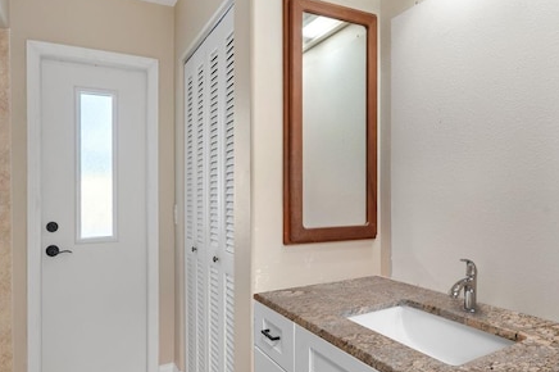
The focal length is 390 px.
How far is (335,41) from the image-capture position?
5.42 feet

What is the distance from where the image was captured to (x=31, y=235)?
224 centimetres

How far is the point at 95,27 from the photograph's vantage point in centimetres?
244

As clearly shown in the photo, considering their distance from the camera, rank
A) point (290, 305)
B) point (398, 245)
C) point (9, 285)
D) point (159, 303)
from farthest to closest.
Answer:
point (159, 303)
point (9, 285)
point (398, 245)
point (290, 305)

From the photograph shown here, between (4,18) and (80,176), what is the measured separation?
93 cm

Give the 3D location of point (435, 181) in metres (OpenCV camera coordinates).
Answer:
(0.59, -0.02, 1.50)

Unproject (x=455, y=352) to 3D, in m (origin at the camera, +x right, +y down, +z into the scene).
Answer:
(0.53, 0.50, 1.18)

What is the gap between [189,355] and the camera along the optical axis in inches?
93.9

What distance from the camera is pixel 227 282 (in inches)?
69.7

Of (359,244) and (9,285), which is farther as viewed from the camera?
(9,285)

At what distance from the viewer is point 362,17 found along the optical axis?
66.3 inches

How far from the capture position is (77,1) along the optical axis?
7.88 feet

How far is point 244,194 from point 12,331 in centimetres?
174

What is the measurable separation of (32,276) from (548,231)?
2511 mm

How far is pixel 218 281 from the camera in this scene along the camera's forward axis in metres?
1.88

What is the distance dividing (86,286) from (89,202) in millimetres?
535

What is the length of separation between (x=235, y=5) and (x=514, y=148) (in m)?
1.19

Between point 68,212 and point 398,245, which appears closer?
point 398,245

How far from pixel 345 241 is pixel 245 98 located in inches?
27.9

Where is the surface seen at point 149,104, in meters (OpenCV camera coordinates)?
(-0.87, -0.54, 2.61)

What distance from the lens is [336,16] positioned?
63.7 inches

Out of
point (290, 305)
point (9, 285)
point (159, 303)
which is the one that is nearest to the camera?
point (290, 305)

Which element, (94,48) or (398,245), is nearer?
(398,245)
